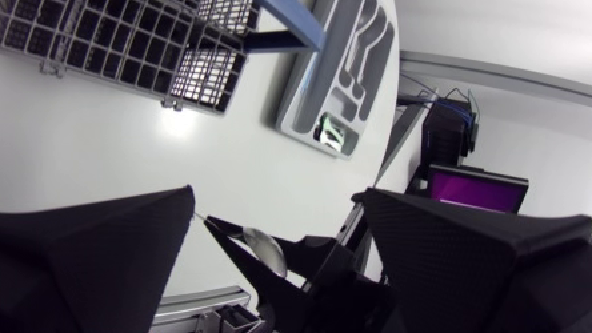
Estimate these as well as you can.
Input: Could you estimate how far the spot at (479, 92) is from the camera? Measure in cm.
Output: Approximately 148.6 centimeters
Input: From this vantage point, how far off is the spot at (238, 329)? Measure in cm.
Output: Approximately 44.0 centimeters
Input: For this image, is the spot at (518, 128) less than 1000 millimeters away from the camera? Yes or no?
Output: No
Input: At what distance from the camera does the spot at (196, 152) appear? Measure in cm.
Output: Approximately 39.5 centimeters
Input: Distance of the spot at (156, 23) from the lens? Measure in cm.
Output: Approximately 18.4 centimeters
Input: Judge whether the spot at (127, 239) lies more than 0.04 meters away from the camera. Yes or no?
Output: Yes
